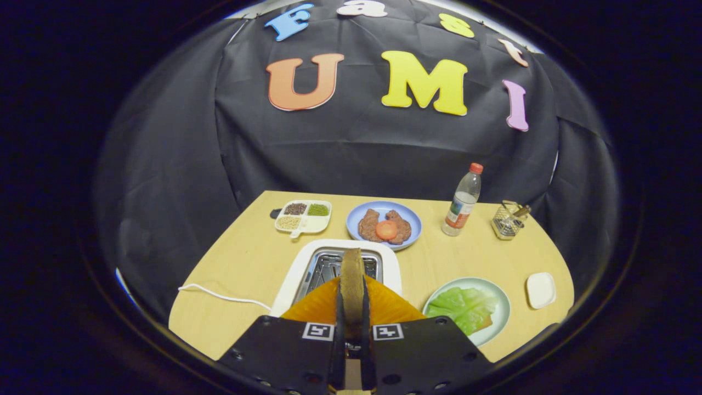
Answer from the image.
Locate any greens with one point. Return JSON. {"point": [463, 307]}
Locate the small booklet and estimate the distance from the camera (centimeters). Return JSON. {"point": null, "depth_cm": null}
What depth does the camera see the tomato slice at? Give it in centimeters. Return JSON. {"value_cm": 45.5}
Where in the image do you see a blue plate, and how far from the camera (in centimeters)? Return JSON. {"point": [412, 219], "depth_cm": 51.1}
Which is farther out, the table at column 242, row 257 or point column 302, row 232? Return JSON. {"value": "point column 302, row 232"}
